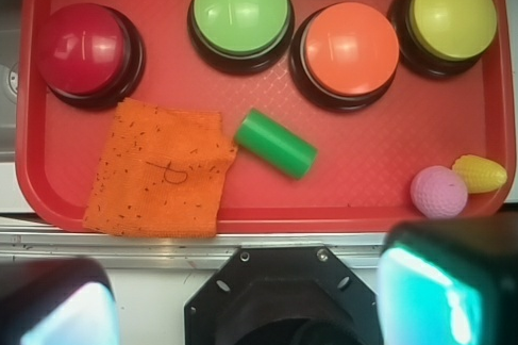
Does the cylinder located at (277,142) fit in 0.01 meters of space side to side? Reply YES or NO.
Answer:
NO
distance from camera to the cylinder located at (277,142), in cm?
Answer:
Around 26.2 centimeters.
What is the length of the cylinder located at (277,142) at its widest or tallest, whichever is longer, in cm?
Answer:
My estimate is 6.1 centimeters.
